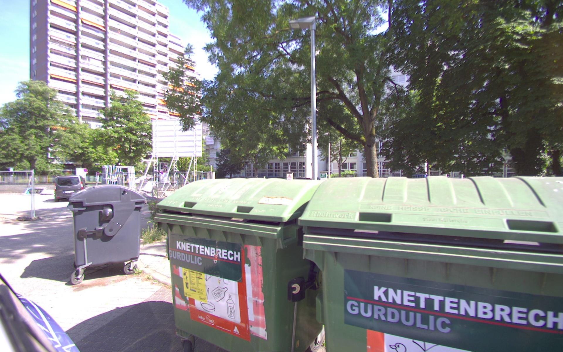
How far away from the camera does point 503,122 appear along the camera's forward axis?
44.7ft

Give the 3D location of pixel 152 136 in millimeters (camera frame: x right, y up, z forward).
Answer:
(-13862, 4135, 32662)

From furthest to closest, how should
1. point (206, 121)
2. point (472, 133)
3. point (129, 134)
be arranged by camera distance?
point (129, 134)
point (472, 133)
point (206, 121)

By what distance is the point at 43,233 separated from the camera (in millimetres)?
8694

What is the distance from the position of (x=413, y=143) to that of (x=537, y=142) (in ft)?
16.3

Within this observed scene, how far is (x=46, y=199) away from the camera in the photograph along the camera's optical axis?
23.9 m

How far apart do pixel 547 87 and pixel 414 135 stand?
5049mm

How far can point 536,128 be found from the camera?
12.9 m

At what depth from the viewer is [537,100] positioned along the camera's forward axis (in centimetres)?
1049

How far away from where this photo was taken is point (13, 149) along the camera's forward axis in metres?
32.0

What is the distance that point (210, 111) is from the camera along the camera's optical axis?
32.5 ft

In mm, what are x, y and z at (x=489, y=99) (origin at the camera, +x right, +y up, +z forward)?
(8702, 3016, 11963)

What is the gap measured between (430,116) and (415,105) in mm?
3907

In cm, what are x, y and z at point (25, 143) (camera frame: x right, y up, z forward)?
(-2909, 360, 3386)

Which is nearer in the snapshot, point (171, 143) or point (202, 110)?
point (202, 110)

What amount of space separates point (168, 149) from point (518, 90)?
2573 centimetres

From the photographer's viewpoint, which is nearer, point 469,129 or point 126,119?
point 469,129

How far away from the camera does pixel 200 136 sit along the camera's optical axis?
27.3m

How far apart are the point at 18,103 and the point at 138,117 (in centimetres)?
1279

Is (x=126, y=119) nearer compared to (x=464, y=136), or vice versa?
(x=464, y=136)

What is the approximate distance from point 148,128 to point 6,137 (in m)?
15.9

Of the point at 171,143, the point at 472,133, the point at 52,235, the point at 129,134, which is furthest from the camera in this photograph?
the point at 129,134

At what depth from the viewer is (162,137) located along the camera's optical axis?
91.6 ft
